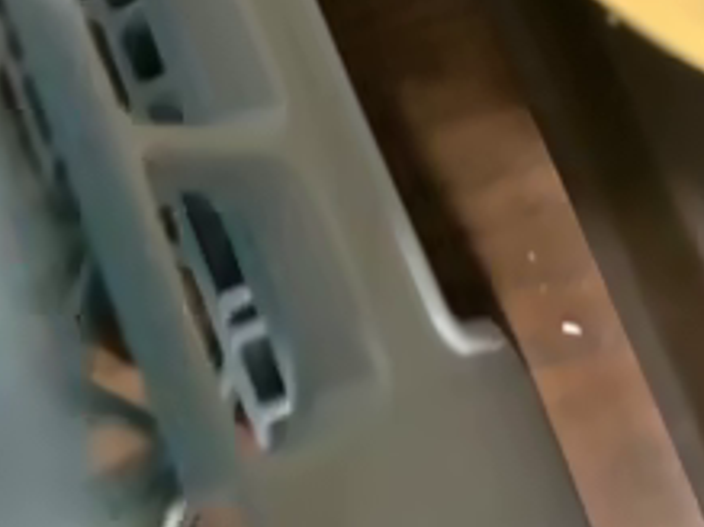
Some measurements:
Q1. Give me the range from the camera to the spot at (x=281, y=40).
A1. 15.5 cm

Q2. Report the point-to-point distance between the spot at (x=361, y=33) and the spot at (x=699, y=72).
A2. 6.1 cm

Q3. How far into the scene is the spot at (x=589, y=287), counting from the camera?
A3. 18.8 cm

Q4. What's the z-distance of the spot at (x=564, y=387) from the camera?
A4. 19.1 cm

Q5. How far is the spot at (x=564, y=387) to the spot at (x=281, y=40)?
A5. 8.2 cm

